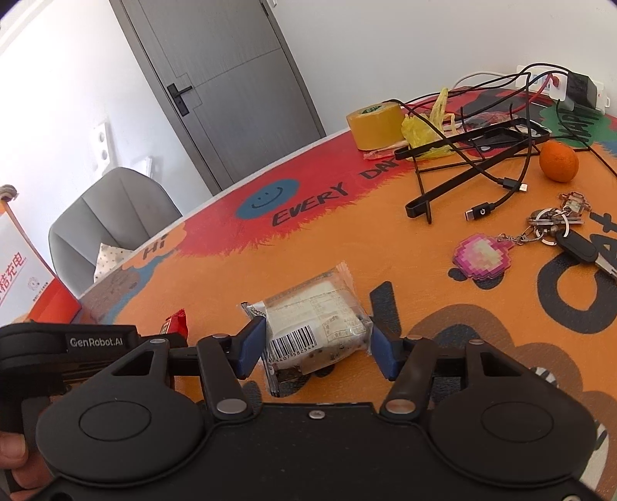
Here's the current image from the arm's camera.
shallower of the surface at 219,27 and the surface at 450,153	surface at 450,153
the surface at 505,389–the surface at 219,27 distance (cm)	198.2
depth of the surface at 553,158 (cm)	18.3
